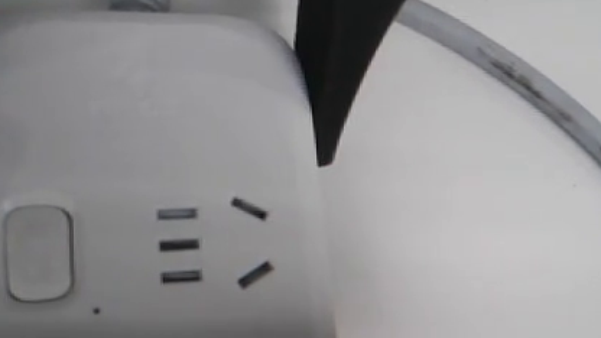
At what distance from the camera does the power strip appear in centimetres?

12.4 centimetres.

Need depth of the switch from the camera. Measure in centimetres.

12.0 centimetres.

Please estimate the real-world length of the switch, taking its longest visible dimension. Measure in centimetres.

1.6 centimetres.

